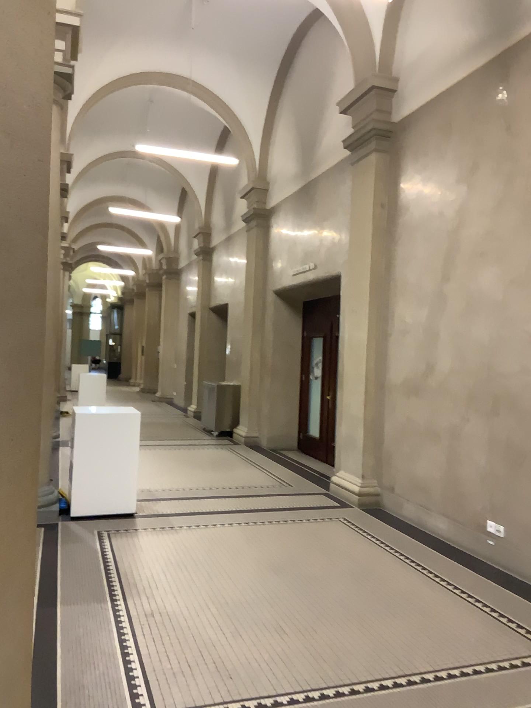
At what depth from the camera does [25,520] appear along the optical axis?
4.96 ft

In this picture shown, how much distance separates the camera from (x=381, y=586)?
4184 millimetres

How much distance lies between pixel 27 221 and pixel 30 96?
34cm

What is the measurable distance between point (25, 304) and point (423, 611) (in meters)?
3.32

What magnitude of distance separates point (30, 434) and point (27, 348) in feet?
0.75

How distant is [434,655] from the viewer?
3234 millimetres

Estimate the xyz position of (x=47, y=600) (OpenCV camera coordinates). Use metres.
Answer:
(-1.36, 1.58, 3.70)

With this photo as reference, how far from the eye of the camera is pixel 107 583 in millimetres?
3988

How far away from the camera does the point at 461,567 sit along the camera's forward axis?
473 cm

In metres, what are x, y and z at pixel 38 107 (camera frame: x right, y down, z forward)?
(-0.61, -0.65, 1.61)

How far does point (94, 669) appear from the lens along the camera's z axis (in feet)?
9.69

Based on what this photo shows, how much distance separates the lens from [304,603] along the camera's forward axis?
3852 mm

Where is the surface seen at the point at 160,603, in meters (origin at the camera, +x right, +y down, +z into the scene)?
(-0.65, 1.62, 3.73)

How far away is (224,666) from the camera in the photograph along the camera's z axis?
3041 mm

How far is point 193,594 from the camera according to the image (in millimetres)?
3891
